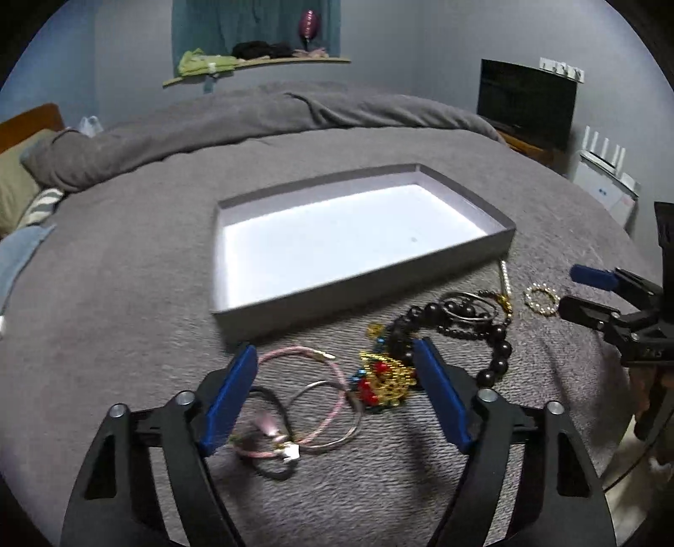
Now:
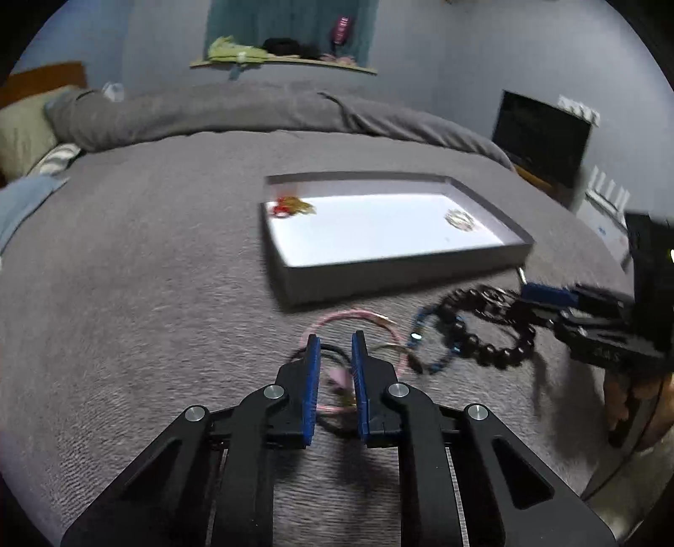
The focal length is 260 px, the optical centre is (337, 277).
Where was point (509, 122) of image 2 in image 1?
[492, 90]
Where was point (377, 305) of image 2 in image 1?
[319, 336]
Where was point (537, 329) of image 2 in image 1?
[518, 339]
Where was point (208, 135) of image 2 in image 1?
[179, 157]
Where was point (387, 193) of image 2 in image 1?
[350, 194]
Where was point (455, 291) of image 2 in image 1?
[411, 308]
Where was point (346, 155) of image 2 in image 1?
[313, 156]
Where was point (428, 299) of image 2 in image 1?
[381, 320]
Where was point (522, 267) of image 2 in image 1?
[504, 259]
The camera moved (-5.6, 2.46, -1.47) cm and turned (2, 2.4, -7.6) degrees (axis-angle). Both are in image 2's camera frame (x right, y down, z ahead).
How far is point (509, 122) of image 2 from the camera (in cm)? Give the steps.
Same point in image 1: (492, 90)
Lens distortion: too large to triangulate
Depth ≈ 122.7 cm
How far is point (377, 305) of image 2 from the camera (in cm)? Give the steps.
Same point in image 1: (319, 336)
Lens distortion: small
With the camera's turn undone = (319, 336) rotated by (-2, -2.4, 7.6) degrees = (299, 342)
Parallax in x = 299 - 377 = -78 px
Pixels from centre = 299 - 337 = -38 px
Depth = (focal length · move right - pixels from centre · move ahead) / parallax = (260 · (-5.6) - (-38) · (-1.47)) / (-78) = (-1456 - 55.86) / (-78) = -1511.86 / (-78) = 19.4 cm
